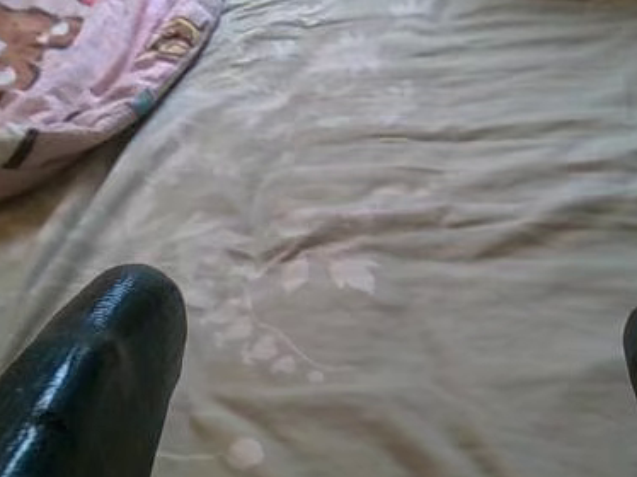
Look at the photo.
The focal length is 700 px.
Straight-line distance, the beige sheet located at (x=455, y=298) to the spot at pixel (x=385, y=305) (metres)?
Roughly 0.045 m
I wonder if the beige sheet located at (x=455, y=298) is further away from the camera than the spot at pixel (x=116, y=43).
No
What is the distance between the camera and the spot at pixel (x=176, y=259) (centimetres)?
Roughly 51.6 cm
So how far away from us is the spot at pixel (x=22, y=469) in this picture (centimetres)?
Roughly 5.9 cm
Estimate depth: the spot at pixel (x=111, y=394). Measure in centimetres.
Roughly 7.4 cm
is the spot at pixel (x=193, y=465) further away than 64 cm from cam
No
